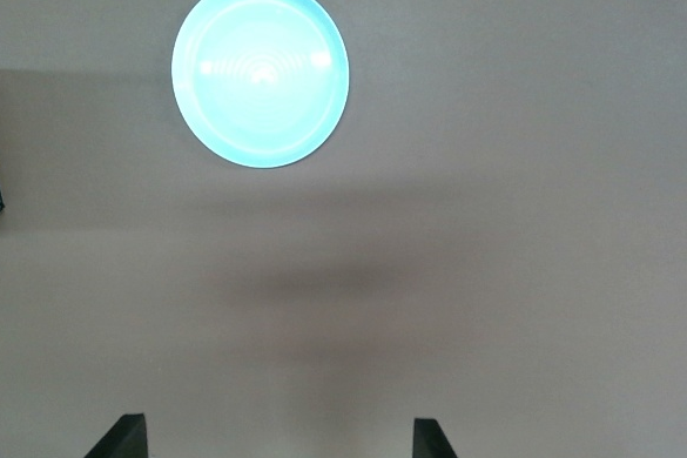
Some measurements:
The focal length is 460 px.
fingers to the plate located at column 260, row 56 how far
My estimate: 428 mm.

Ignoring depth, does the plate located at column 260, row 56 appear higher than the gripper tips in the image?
Yes.

